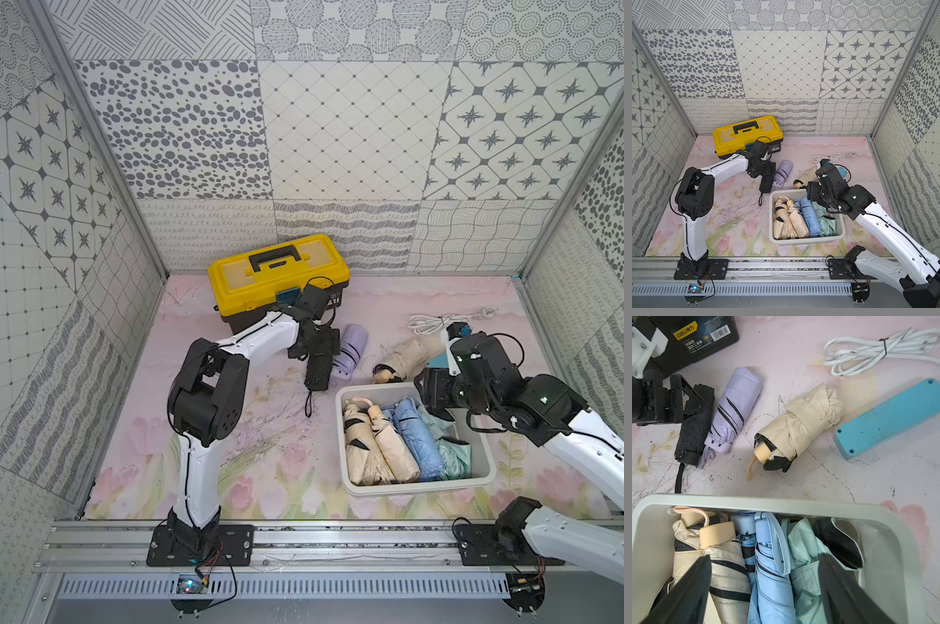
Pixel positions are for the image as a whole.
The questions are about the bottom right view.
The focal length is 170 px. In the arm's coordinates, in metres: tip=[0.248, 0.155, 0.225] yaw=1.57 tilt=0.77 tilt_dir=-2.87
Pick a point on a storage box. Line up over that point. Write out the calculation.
Storage box: at (759, 503)
Spot straight below the gripper: (785, 542)
Gap right in the image: about -0.022 m
Gap up in the image: about 0.036 m
Image right, in the arm's axes = (cos(yaw), sin(yaw)) = (cos(1.57), sin(1.57)) = (0.001, 1.000)
Image up, in the arm's axes = (-sin(yaw), cos(yaw)) = (-1.000, 0.001)
Move = gap right * image right + gap up * image up = -0.022 * (0.001, 1.000) + 0.036 * (-1.000, 0.001) = (-0.036, -0.022) m
New position = tip + move = (0.248, 0.155) + (-0.036, -0.022) = (0.212, 0.133) m
Length of the move = sqrt((-0.036)^2 + (-0.022)^2) = 0.042 m
Lined up already (within 0.02 m)? 0.042 >= 0.02, so no
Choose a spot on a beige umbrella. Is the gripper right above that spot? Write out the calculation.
Beige umbrella: at (803, 422)
Spot straight below the gripper: (785, 542)
Gap right in the image: about 0.025 m
Gap up in the image: about 0.157 m
Image right, in the arm's axes = (cos(yaw), sin(yaw)) = (cos(1.57), sin(1.57)) = (0.001, 1.000)
Image up, in the arm's axes = (-sin(yaw), cos(yaw)) = (-1.000, 0.001)
Move = gap right * image right + gap up * image up = 0.025 * (0.001, 1.000) + 0.157 * (-1.000, 0.001) = (-0.157, 0.025) m
New position = tip + move = (0.248, 0.155) + (-0.157, 0.025) = (0.091, 0.180) m
Length of the move = sqrt((-0.157)^2 + 0.025^2) = 0.159 m
Lined up (within 0.02 m)? 0.159 >= 0.02, so no
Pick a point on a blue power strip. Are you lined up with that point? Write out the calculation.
Blue power strip: at (892, 417)
Spot straight below the gripper: (785, 542)
Gap right in the image: about 0.156 m
Gap up in the image: about 0.162 m
Image right, in the arm's axes = (cos(yaw), sin(yaw)) = (cos(1.57), sin(1.57)) = (0.001, 1.000)
Image up, in the arm's axes = (-sin(yaw), cos(yaw)) = (-1.000, 0.001)
Move = gap right * image right + gap up * image up = 0.156 * (0.001, 1.000) + 0.162 * (-1.000, 0.001) = (-0.162, 0.156) m
New position = tip + move = (0.248, 0.155) + (-0.162, 0.156) = (0.086, 0.311) m
Length of the move = sqrt((-0.162)^2 + 0.156^2) = 0.225 m
Lined up (within 0.02 m)? 0.225 >= 0.02, so no
